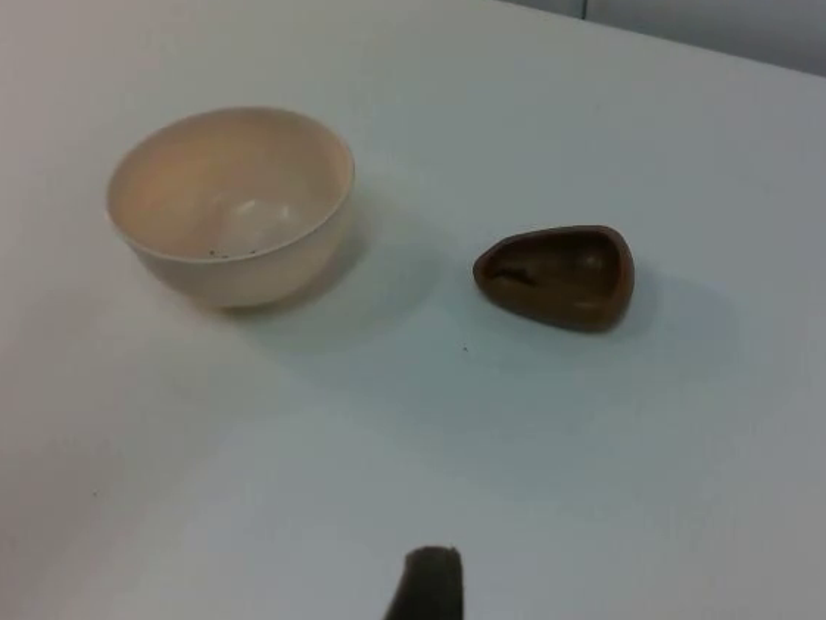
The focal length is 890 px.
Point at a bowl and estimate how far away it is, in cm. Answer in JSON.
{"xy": [228, 201], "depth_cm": 59.8}
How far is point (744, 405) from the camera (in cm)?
48.5
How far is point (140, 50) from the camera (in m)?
0.76
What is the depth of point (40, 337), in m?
0.55
